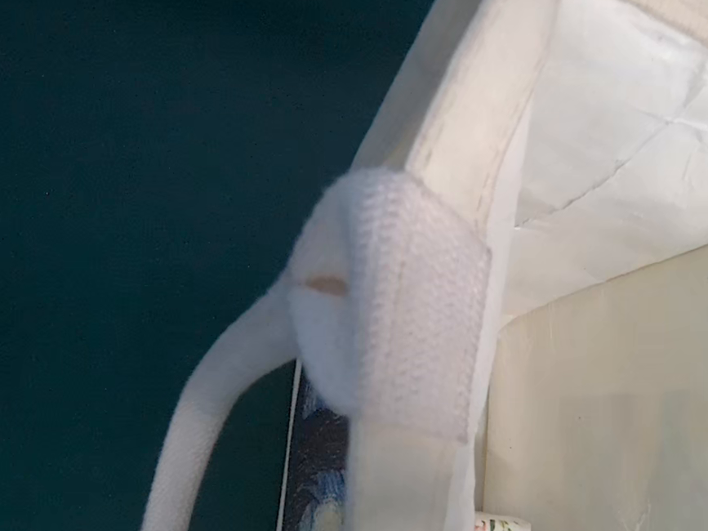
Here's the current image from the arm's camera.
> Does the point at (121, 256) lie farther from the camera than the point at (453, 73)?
yes
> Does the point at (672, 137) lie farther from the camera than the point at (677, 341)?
no
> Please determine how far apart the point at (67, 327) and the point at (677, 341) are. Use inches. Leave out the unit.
12.4
